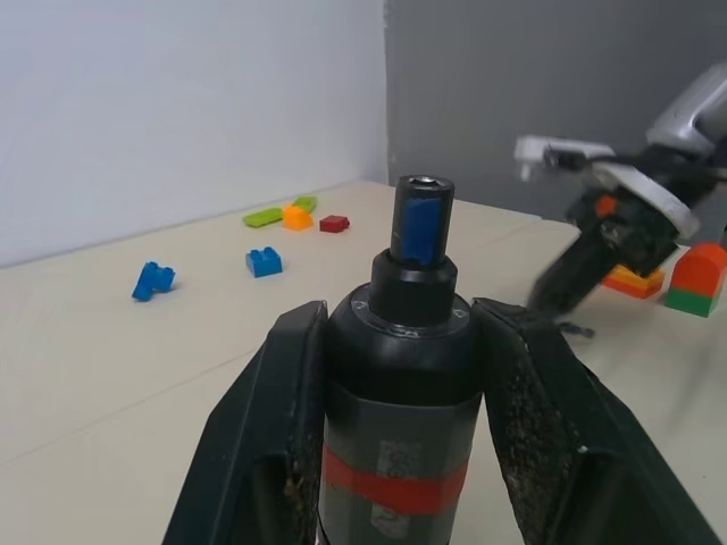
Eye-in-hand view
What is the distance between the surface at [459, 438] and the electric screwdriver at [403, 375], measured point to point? 2.0 cm
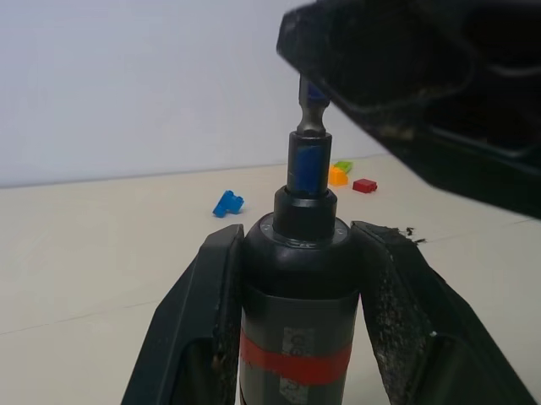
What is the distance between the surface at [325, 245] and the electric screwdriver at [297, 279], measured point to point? 1.1 cm
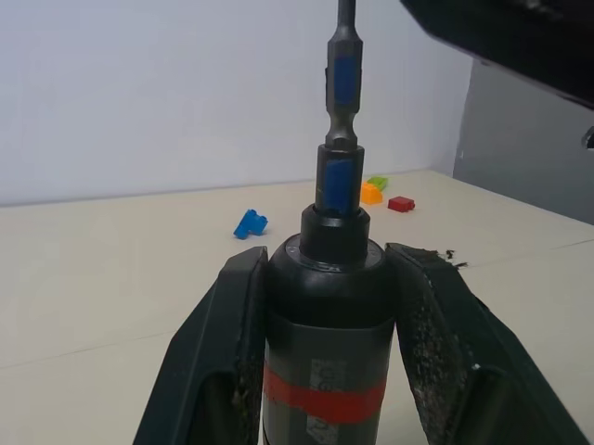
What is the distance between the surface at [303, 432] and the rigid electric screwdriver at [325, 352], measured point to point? 2.4 cm
